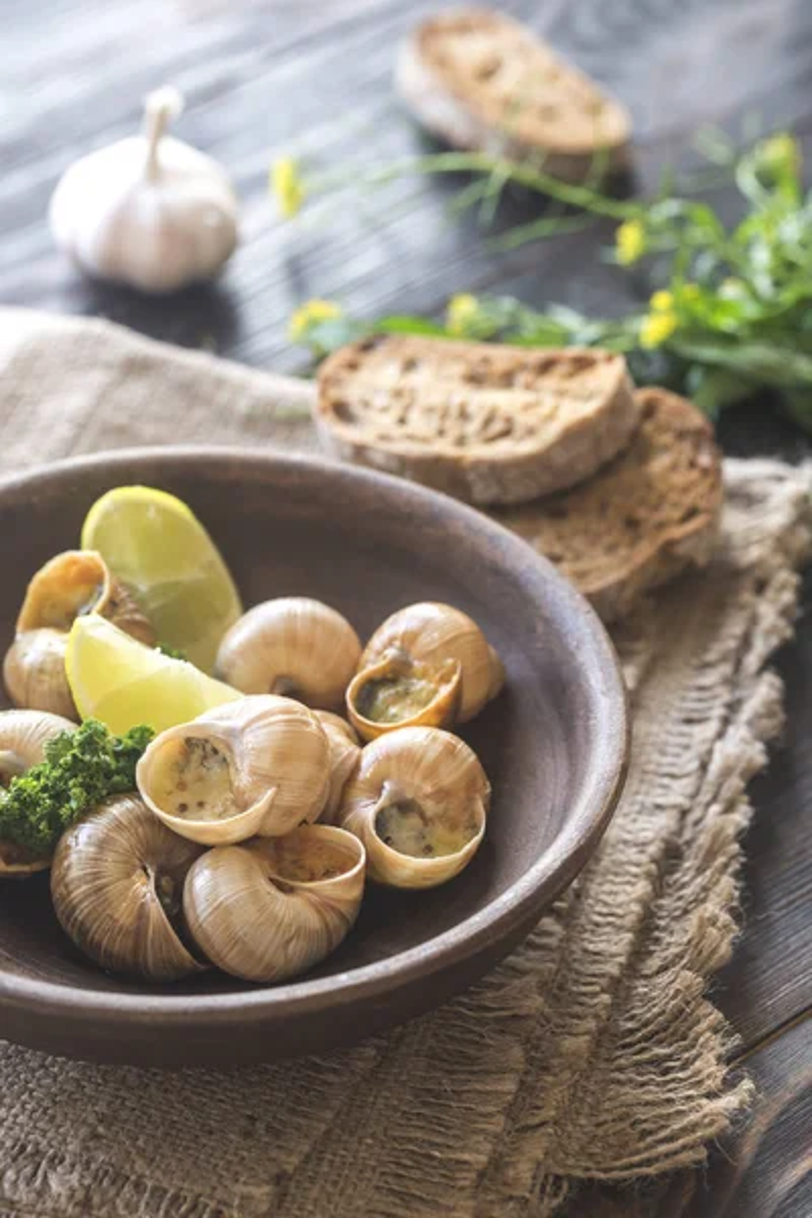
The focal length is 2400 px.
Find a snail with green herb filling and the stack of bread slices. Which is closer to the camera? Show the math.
Snail with green herb filling: at (423, 672), depth ≈ 53.3 cm
Stack of bread slices: at (536, 449), depth ≈ 63.0 cm
Depths: 53.3 < 63.0
Closer: snail with green herb filling
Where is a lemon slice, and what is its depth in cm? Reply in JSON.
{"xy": [165, 567], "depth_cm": 55.0}
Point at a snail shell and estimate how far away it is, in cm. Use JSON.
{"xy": [238, 772], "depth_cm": 48.9}
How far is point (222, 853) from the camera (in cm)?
48.2
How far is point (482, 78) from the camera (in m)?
0.849
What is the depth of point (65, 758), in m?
0.490
